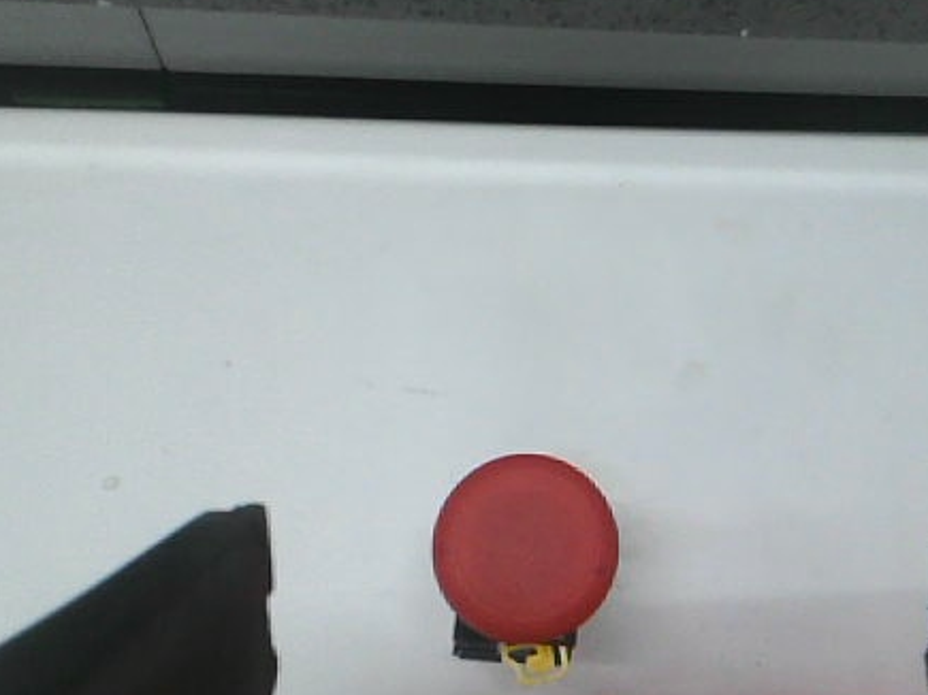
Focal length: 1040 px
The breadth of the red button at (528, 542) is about 3.8 cm.
